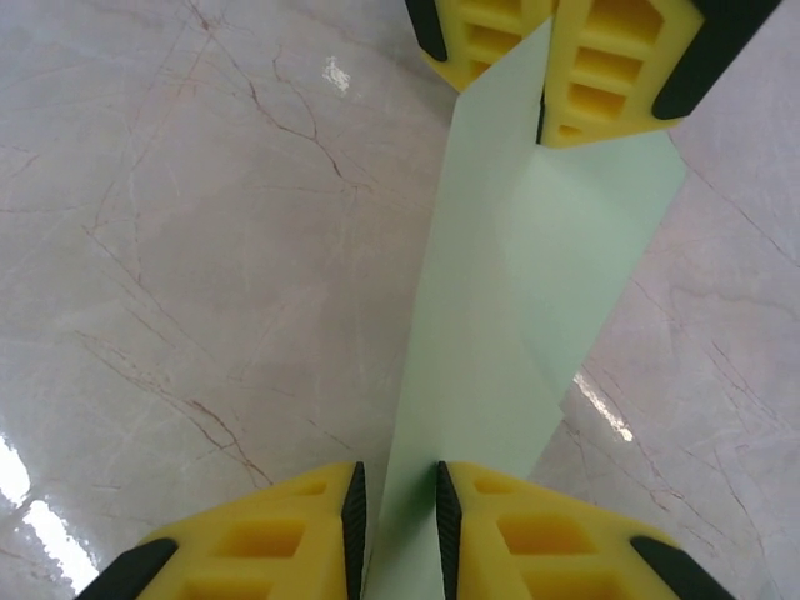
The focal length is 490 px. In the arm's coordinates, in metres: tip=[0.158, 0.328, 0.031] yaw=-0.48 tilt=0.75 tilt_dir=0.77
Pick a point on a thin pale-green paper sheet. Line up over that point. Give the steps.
Thin pale-green paper sheet: at (543, 230)
Going straight down, the gripper lands at: (394, 483)
Offset right in the picture ≈ 0.044 m
Offset up in the picture ≈ 0.061 m
Picture right, in the arm's axes = (cos(yaw), sin(yaw)) = (cos(-0.48), sin(-0.48)) = (0.887, -0.462)
Picture up, in the arm's axes = (-sin(yaw), cos(yaw)) = (0.462, 0.887)
Move = offset right × picture right + offset up × picture up = 0.044 × (0.887, -0.462) + 0.061 × (0.462, 0.887) = (0.067, 0.034) m
New position = tip + move = (0.158, 0.328) + (0.067, 0.034) = (0.225, 0.362) m
Length of the move = √(0.067² + 0.034²) = 0.075 m
Lined up already (within 0.02 m)? 0.075 ≥ 0.02, so no
